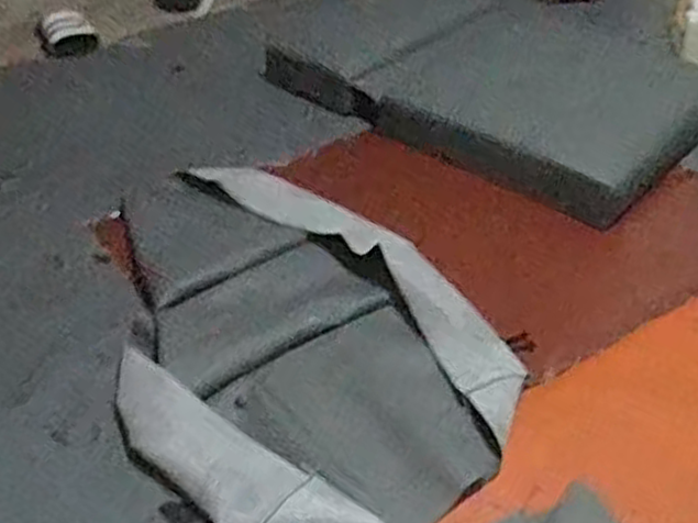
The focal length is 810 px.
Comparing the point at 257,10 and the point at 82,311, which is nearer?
the point at 82,311

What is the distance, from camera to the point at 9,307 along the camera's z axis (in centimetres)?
118.1

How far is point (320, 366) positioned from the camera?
1.085 metres

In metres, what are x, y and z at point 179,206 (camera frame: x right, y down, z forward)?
(-0.274, -0.090, 1.333)

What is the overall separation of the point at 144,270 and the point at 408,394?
445mm

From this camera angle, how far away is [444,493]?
928 mm

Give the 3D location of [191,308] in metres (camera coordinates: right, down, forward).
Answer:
(-0.220, 0.066, 1.150)

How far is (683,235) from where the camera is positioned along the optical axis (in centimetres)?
132.5

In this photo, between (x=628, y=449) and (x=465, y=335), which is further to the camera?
(x=465, y=335)

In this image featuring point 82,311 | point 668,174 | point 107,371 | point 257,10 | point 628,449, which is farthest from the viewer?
point 257,10

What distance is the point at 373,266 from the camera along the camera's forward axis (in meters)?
1.191

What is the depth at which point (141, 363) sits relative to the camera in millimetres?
1051

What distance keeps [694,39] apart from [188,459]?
1498 mm

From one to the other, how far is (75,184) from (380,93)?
2.119ft

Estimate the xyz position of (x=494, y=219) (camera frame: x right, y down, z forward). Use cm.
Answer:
(24.2, -7.0, 135.1)

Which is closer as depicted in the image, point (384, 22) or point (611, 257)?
point (611, 257)

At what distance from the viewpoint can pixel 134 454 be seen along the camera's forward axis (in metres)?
0.951

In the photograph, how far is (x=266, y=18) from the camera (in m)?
1.876

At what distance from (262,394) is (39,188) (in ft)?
2.471

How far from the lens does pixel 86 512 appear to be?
2.993ft

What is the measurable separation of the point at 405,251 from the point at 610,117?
67.2cm

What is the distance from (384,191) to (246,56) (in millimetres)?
576

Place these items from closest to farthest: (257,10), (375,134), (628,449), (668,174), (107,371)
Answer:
(628,449), (107,371), (668,174), (375,134), (257,10)
